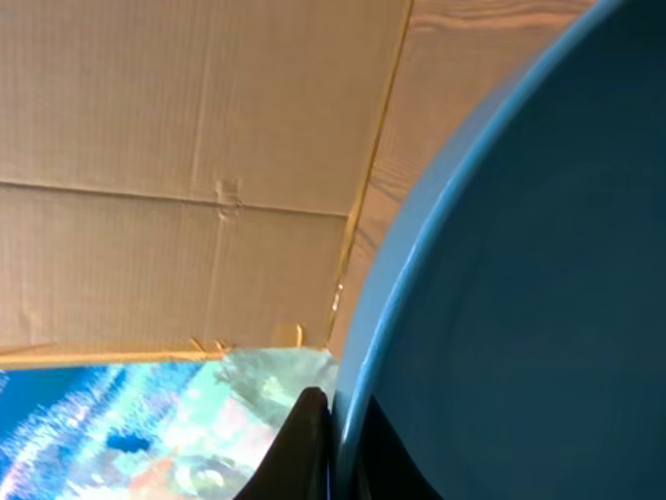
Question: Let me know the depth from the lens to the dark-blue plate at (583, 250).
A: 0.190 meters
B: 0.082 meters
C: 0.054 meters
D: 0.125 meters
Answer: D

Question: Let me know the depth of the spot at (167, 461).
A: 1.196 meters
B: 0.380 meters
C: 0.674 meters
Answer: C

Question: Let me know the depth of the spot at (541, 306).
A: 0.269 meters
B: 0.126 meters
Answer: B

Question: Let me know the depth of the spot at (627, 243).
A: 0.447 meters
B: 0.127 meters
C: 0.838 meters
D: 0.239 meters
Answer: B

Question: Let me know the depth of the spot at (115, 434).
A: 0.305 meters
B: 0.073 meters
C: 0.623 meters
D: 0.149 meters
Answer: C

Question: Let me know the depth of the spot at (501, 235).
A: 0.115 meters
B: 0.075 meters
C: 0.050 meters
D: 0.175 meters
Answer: A

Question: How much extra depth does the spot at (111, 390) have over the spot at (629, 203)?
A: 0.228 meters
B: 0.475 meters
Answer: B

